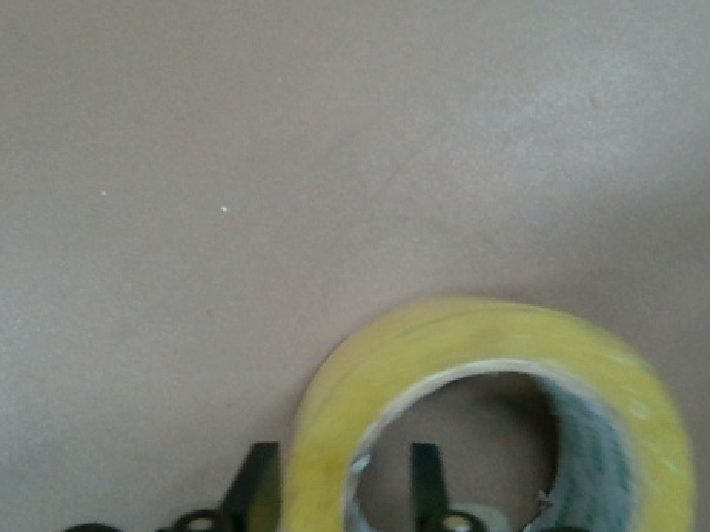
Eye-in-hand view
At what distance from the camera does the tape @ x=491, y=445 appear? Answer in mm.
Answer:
208 mm
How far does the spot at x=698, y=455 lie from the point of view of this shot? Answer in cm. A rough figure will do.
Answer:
21 cm
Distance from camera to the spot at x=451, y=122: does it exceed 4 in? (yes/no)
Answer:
yes
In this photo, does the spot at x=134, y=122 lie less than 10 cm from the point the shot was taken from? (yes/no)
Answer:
no
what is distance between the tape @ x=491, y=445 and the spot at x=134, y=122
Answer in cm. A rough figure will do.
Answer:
17 cm
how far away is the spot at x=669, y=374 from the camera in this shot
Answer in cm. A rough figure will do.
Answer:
21 cm
